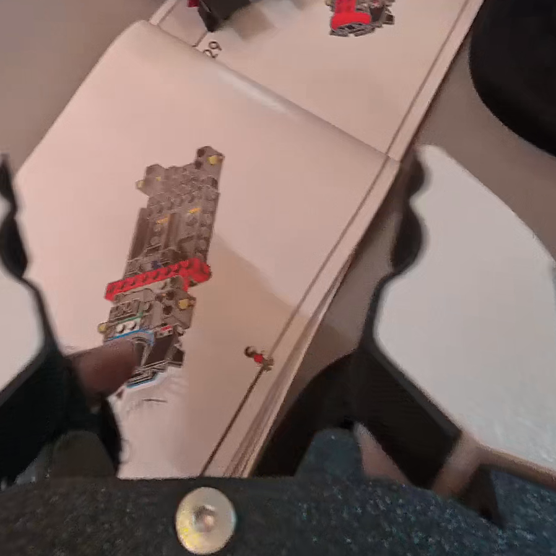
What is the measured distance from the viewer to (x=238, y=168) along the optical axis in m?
0.194

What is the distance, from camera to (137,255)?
0.186 m

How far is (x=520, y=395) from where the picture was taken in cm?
7.5

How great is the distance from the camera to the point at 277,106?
0.200 metres

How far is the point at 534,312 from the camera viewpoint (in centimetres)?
8.6
